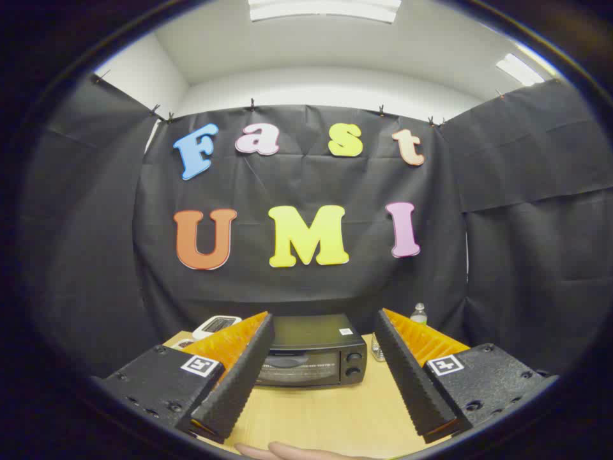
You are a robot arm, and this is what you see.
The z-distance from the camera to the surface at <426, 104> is 106.0 cm.
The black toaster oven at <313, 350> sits 37.8 cm from the camera.
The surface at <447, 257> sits 86.5 cm from the camera.
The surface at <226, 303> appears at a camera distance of 76.1 cm.
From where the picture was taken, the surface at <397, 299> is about 84.3 cm away.
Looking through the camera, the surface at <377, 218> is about 91.7 cm away.
